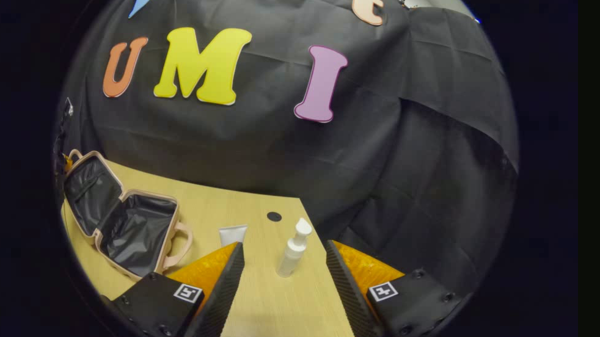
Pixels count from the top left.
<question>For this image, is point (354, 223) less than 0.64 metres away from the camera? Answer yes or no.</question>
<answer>no</answer>
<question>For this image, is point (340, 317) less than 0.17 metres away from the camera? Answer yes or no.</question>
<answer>no</answer>
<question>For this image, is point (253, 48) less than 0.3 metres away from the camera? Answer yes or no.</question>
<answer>no</answer>
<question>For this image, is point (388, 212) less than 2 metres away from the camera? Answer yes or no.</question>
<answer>yes</answer>
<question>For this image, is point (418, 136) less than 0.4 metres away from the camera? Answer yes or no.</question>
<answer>no</answer>
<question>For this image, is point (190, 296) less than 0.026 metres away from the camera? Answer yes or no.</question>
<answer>no</answer>
